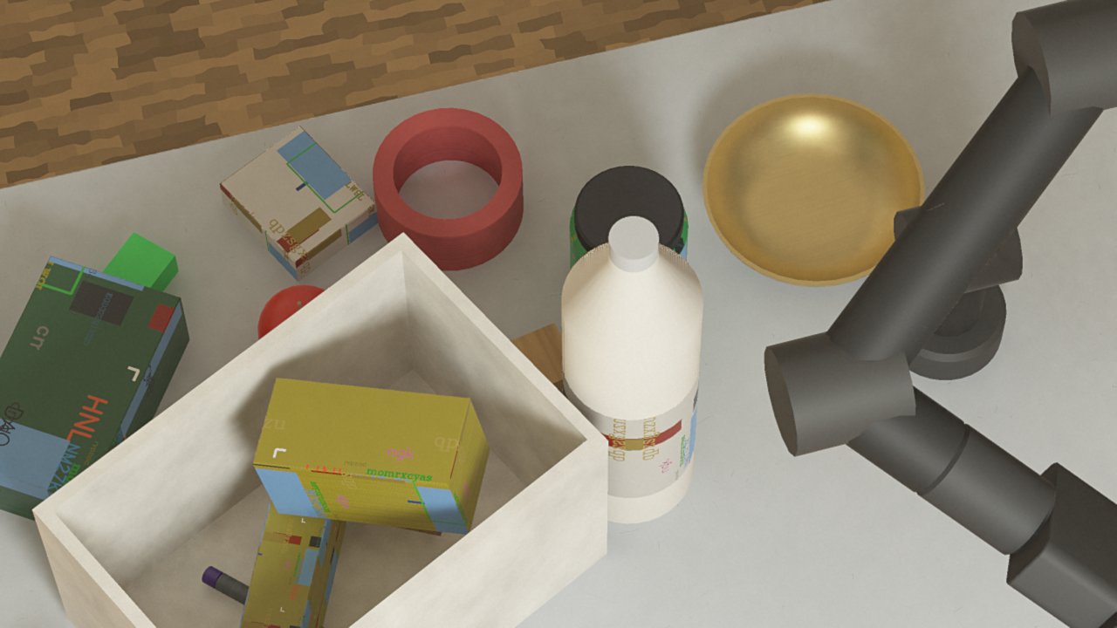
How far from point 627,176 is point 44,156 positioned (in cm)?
125.5

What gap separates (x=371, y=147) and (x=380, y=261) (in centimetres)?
25.4

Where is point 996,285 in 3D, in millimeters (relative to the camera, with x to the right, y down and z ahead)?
(300, -19, 2396)

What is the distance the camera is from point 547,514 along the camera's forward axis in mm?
2207

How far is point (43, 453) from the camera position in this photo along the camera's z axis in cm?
230.9

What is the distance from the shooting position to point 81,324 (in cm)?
235.5

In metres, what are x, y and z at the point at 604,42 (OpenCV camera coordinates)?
(0.046, -0.275, 3.535)

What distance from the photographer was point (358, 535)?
7.691 ft

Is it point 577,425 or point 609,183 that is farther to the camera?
point 609,183

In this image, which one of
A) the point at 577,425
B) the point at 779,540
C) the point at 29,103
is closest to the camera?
the point at 577,425

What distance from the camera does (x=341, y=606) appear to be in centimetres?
232.0

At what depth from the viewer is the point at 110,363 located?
2.341m

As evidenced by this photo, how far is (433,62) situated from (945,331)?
1.247 m

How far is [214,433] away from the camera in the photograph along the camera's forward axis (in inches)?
88.78

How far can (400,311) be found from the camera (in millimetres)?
2323

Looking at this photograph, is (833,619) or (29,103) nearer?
(833,619)

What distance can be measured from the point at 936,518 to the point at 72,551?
586mm

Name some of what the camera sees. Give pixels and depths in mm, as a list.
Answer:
- box [372, 455]: 2188 mm
- bowl [810, 188]: 2468 mm
